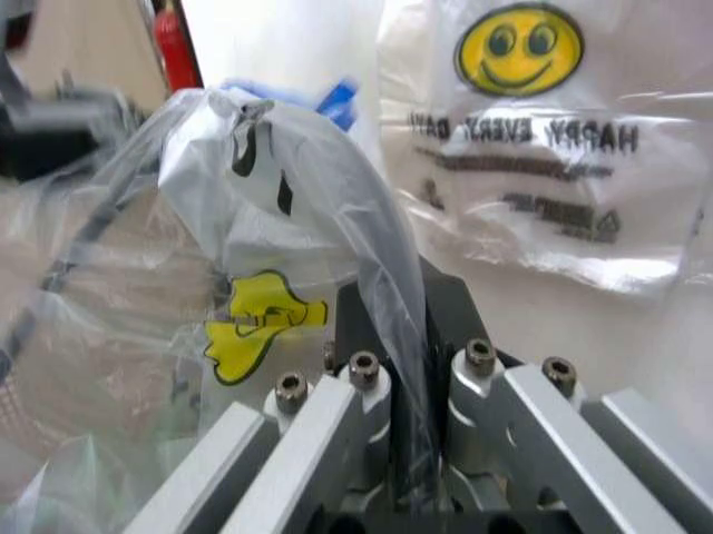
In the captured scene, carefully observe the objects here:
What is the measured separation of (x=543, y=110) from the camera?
35.5cm

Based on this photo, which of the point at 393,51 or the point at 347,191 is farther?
the point at 393,51

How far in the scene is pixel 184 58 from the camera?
894 mm

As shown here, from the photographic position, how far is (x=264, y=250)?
152 mm

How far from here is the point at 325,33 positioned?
0.551 m

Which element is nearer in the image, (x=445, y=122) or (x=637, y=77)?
(x=637, y=77)

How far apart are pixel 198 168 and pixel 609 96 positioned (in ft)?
1.150

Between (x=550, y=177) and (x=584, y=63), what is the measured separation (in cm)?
8.2

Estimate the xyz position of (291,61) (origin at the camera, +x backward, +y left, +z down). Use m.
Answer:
(-0.633, 0.107, -0.271)

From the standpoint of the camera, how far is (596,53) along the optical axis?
1.041 feet

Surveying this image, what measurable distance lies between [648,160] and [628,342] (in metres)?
0.160

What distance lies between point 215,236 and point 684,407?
485 millimetres

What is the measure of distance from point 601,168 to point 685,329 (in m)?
0.149

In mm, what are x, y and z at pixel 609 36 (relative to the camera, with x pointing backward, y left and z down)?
(-305, -219, -148)

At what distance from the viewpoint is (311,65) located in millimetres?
599

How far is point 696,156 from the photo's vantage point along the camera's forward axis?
0.296 m

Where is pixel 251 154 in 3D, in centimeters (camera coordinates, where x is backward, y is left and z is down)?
(-14.1, 3.9, -3.3)

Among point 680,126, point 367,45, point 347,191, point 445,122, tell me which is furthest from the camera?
point 367,45

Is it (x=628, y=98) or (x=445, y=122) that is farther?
(x=445, y=122)

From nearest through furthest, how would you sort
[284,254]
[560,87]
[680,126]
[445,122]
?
[284,254] → [680,126] → [560,87] → [445,122]

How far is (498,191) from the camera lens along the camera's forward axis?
398mm

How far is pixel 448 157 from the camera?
404mm

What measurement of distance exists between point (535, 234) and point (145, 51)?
998mm
